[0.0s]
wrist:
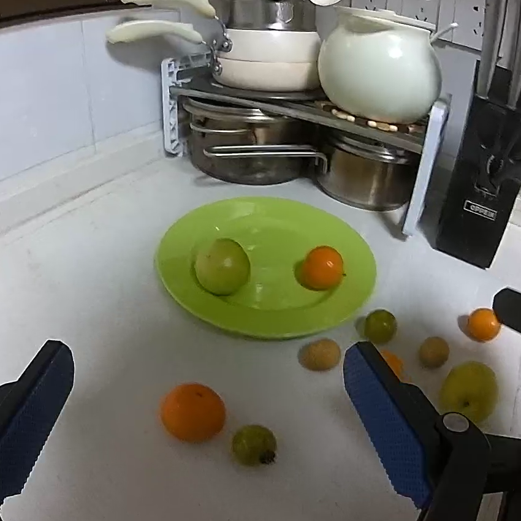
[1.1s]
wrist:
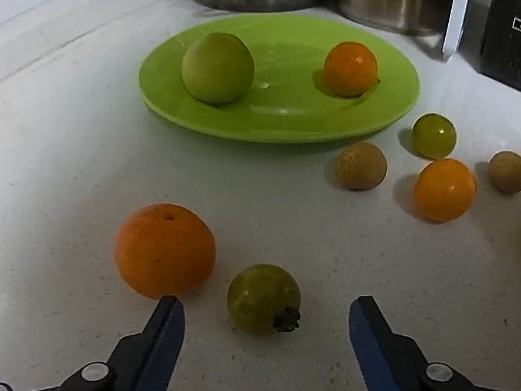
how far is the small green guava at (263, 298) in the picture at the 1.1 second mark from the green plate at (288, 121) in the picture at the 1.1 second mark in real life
around 0.130 meters
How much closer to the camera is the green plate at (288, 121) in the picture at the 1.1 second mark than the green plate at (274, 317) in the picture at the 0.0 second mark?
0.089 meters
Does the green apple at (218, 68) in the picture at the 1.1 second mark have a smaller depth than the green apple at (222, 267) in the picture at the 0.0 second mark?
yes
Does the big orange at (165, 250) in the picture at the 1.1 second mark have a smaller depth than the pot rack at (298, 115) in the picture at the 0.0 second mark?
yes
